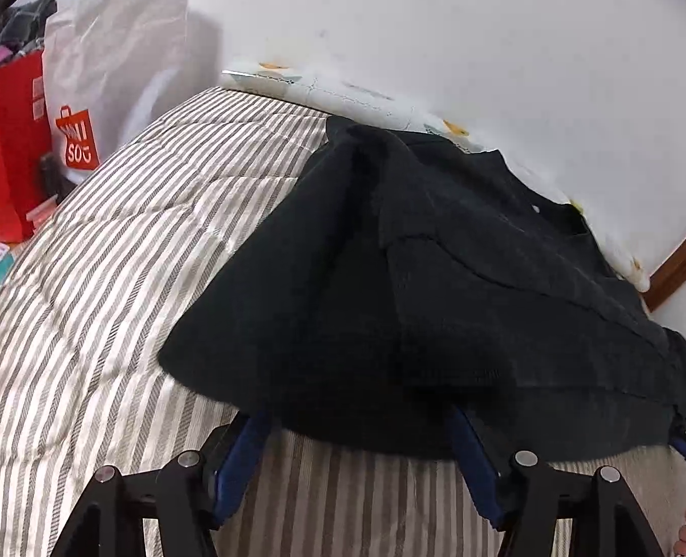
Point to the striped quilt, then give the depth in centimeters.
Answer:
[109,294], 11.7 centimeters

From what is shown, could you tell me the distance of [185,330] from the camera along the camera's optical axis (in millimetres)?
108

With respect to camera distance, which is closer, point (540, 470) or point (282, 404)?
point (540, 470)

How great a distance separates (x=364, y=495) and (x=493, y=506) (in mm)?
59

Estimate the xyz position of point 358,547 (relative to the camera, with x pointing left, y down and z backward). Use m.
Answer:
(-0.004, 0.099, -0.083)

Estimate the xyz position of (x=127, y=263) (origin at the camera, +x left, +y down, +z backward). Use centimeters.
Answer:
(11.0, -1.1, -13.0)

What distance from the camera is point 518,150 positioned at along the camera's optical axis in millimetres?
357

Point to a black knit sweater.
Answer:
[439, 279]

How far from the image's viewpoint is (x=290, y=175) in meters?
0.220

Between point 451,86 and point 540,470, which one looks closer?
point 540,470

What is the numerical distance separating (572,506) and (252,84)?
0.416m

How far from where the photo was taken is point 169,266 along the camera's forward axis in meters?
0.137

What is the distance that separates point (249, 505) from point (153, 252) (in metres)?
0.127

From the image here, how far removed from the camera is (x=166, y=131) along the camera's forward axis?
0.218 m

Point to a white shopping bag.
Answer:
(109, 66)

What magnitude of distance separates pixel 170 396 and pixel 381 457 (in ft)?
0.292

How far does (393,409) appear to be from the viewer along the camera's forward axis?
11.2cm

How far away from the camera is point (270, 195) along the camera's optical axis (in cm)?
19.7

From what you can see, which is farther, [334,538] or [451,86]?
[451,86]

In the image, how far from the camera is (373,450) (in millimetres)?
110
